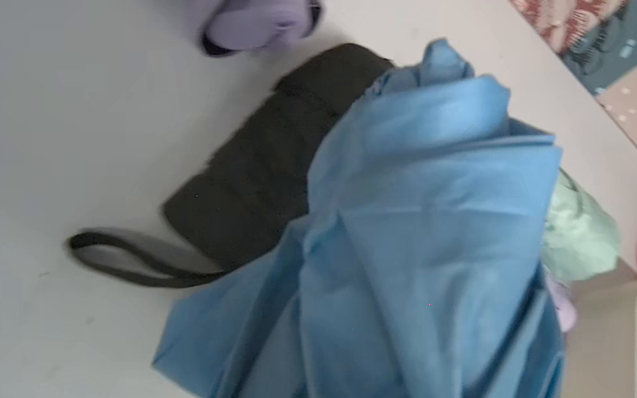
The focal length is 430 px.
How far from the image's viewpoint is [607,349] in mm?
298

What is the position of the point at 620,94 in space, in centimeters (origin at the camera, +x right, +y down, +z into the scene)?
(42.4, -14.0, 53.4)

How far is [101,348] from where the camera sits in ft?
0.730

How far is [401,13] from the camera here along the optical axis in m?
0.371

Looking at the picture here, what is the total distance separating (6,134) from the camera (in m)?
0.232

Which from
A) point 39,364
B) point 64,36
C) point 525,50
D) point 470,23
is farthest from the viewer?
point 525,50

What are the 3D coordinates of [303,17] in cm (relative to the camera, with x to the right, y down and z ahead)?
(-0.6, -9.3, 24.7)

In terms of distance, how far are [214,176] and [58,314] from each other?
3.27 inches

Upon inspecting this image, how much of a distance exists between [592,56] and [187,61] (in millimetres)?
505

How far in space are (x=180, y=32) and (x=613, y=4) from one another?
0.484m

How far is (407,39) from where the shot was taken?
367mm

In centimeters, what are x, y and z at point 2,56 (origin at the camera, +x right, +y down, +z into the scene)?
(-13.7, -6.0, 24.0)

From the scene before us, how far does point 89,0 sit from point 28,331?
155 mm

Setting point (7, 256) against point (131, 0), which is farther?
point (131, 0)

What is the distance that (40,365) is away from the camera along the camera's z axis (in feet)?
0.700

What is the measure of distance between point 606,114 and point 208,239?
0.528 m

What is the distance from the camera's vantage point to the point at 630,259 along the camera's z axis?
17.54 inches

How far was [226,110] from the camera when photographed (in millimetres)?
278

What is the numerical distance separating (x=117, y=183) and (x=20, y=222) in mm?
39

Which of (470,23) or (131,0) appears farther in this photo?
(470,23)

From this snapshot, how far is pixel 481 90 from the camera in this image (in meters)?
0.071

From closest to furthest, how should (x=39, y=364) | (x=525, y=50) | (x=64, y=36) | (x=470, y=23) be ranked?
(x=39, y=364) < (x=64, y=36) < (x=470, y=23) < (x=525, y=50)

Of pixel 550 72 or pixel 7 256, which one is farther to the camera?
pixel 550 72
